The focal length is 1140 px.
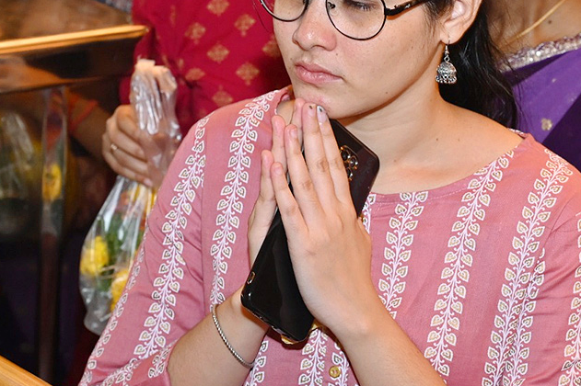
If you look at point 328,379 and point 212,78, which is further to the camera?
point 212,78

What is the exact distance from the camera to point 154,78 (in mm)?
2044

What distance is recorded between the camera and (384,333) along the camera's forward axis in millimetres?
1164

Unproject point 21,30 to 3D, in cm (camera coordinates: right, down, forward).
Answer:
(-48, -29, 205)

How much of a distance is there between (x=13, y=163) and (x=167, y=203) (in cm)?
81

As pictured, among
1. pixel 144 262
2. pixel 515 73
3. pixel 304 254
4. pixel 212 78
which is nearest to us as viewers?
pixel 304 254

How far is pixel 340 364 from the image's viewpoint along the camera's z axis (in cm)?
130

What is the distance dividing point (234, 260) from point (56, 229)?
0.90 meters

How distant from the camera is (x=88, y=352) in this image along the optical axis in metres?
2.28

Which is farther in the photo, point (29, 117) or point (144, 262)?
point (29, 117)

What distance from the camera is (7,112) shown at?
204cm

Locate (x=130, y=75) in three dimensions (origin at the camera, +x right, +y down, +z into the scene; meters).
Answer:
(-0.31, -0.23, 2.23)

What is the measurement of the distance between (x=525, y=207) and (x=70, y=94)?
1.10 meters

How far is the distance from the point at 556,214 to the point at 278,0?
0.39 metres

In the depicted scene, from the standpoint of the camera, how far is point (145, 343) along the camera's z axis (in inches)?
53.6

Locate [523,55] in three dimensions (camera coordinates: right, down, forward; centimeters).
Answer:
(39, -23, 190)

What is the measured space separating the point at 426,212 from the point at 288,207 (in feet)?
0.74

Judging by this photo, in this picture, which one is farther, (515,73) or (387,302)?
(515,73)

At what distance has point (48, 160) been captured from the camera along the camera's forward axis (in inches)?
83.5

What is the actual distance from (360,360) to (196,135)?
39 cm

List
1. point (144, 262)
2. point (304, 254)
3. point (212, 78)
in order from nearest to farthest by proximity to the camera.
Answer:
point (304, 254)
point (144, 262)
point (212, 78)

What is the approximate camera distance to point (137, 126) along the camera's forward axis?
6.65 feet

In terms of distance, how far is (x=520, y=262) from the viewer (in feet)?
4.15
